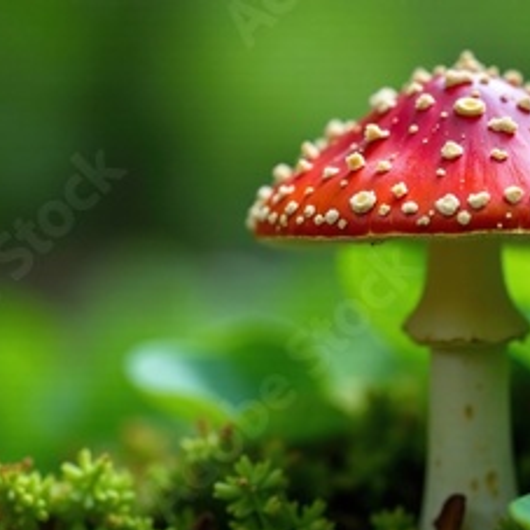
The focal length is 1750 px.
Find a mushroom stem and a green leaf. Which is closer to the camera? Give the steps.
Mushroom stem: pixel (468, 381), depth ≈ 48.6 cm
Green leaf: pixel (234, 384), depth ≈ 59.9 cm
Compare the depths: 48.6 < 59.9
Closer to the camera: mushroom stem
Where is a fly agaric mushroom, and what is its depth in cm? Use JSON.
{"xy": [463, 215], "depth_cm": 41.8}
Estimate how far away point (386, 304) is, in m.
0.545
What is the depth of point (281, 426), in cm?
53.6
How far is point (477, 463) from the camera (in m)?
0.485
